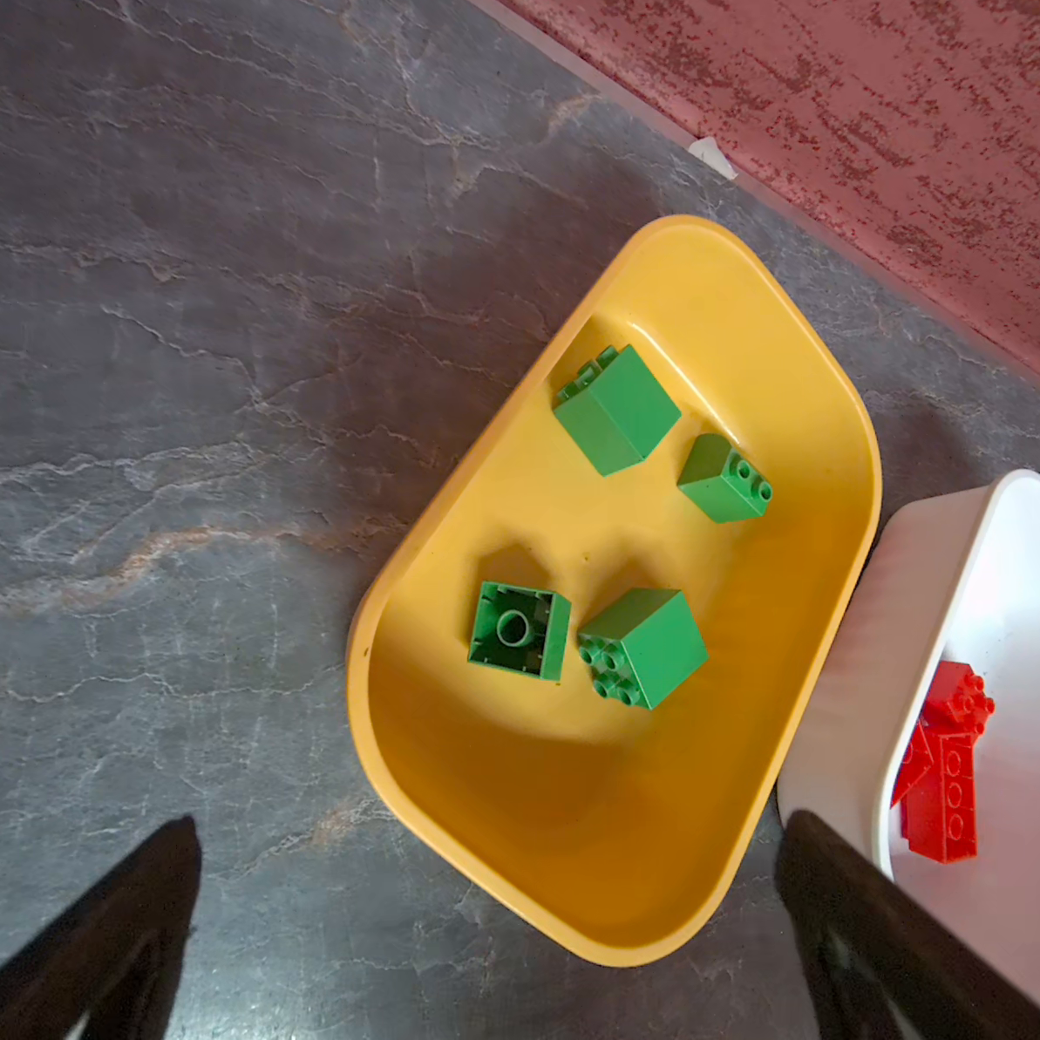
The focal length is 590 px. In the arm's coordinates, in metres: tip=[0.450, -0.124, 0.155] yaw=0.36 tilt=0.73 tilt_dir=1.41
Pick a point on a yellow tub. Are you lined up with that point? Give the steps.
Yellow tub: at (637, 864)
Going straight down, the gripper lands at: (370, 751)
Gap right in the image: about 0.113 m
Gap up in the image: about -0.055 m
Image right, in the arm's axes = (cos(yaw), sin(yaw)) = (cos(0.36), sin(0.36)) = (0.936, 0.352)
Image up, in the arm's axes = (-sin(yaw), cos(yaw)) = (-0.352, 0.936)
Move = gap right * image right + gap up * image up = 0.113 * (0.936, 0.352) + (-0.055) * (-0.352, 0.936) = (0.125, -0.012) m
Goal = tip + move = (0.450, -0.124) + (0.125, -0.012) = (0.575, -0.136) m
Distance to move = sqrt(0.125^2 + (-0.012)^2) = 0.126 m
Lined up (within 0.02 m)? 0.126 >= 0.02, so no
